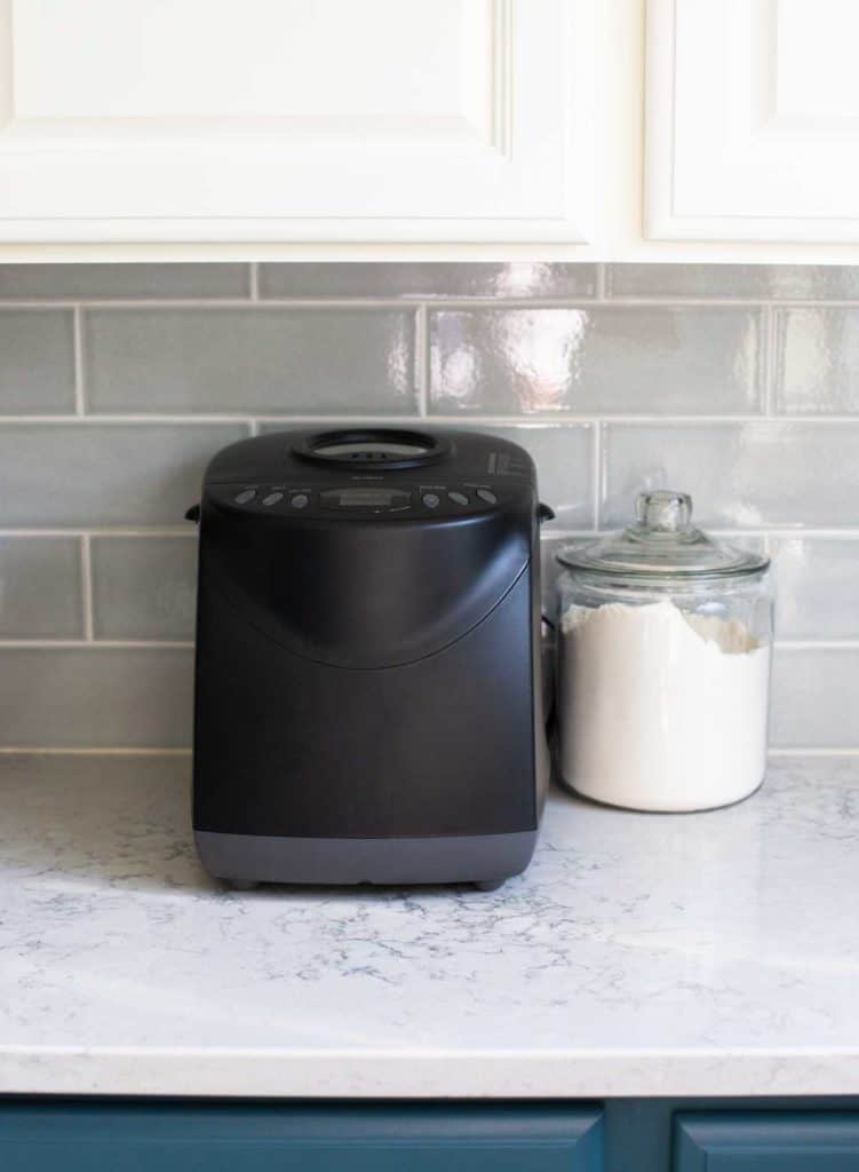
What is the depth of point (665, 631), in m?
1.14
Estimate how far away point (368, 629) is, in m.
0.98
